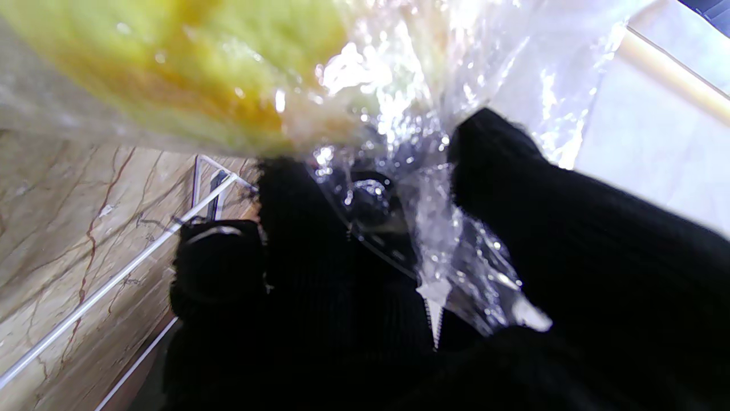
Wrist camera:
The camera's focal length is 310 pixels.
[request] please estimate depth for the point at <33, 111>
Answer in a sentence.
[reply] Along the camera's viewing axis, the point at <33, 111> is 0.108m out.
[request] In this picture, how far from the camera is the point at <56, 234>? Answer in a sentence.
[reply] Looking through the camera, the point at <56, 234> is about 0.154m away.
[request] Determine whether the point at <37, 159> is located at a distance greater than 0.06m from the camera.
[reply] yes
[request] How much distance separates the camera from the point at <607, 107>? Answer in a sentence.
[reply] The point at <607, 107> appears at a camera distance of 0.692m.
